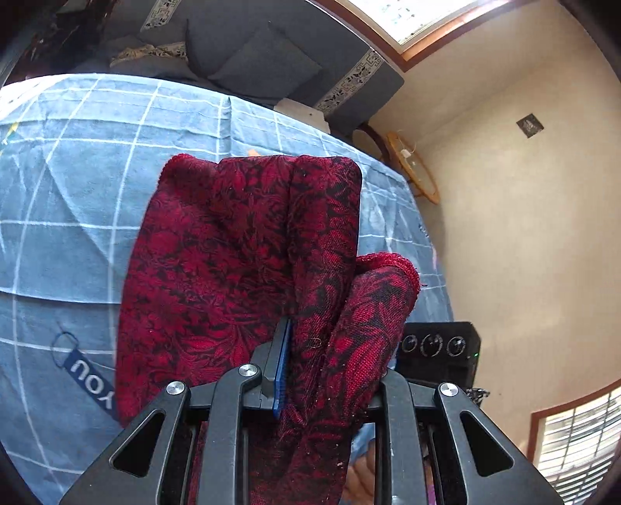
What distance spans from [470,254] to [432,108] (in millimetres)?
1151

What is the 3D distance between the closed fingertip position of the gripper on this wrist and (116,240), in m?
0.218

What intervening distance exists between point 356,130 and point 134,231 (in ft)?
4.880

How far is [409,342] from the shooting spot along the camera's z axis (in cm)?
21.4

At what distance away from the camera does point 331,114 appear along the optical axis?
3.829ft

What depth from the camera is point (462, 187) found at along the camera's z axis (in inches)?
58.37

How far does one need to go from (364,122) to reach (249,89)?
739 mm

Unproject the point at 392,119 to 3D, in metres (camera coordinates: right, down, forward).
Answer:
(0.621, -1.091, 1.506)

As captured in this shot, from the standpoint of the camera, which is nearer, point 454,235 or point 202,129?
point 202,129

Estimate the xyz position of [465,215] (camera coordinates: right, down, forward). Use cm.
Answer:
(112.3, -34.7, 146.1)

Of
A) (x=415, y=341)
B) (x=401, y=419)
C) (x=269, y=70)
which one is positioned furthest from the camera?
(x=269, y=70)

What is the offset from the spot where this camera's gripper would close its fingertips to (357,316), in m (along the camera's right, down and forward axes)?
(0.017, -0.016, -0.047)

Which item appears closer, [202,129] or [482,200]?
[202,129]

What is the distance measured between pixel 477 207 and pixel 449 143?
618 mm

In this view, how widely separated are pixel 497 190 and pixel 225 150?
175.1 cm

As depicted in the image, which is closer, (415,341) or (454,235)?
(415,341)

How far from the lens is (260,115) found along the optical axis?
0.397m

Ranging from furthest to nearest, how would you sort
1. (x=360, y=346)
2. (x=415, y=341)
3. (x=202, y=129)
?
(x=202, y=129) → (x=415, y=341) → (x=360, y=346)

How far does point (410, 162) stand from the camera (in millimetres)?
1272

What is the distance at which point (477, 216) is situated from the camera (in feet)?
4.541

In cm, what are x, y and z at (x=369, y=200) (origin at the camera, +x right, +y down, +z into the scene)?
(13.4, -14.4, 52.7)

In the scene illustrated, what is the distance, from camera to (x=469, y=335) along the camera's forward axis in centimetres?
16.2

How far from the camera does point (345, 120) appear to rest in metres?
1.221

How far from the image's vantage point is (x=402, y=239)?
568 mm

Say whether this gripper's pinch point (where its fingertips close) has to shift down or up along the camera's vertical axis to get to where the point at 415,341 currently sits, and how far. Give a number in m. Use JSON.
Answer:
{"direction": "down", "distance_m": 0.041}

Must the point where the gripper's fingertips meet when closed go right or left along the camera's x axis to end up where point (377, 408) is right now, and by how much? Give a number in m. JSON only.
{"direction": "right", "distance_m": 0.022}

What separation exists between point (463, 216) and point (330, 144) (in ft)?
4.698
